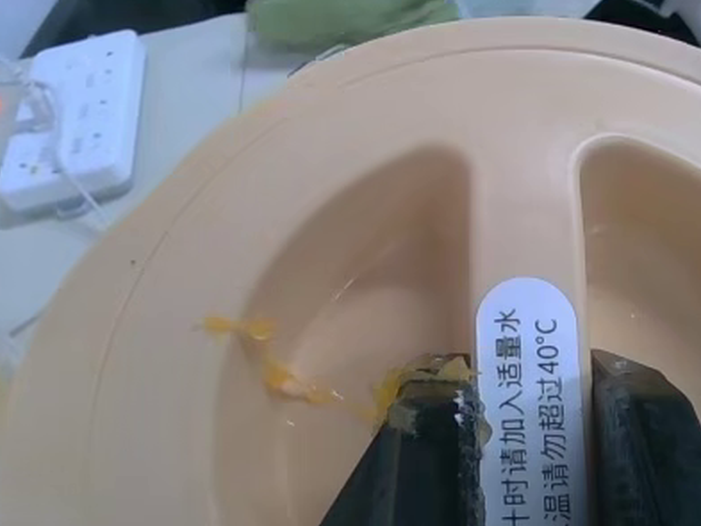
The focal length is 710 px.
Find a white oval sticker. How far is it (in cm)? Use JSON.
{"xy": [525, 427], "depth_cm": 8.7}
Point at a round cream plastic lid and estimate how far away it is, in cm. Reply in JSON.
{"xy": [229, 427], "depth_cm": 10.0}
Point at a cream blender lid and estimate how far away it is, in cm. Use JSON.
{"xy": [157, 480], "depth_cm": 9.5}
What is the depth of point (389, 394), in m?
0.097
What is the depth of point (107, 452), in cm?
9.6
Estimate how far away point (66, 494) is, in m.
0.094
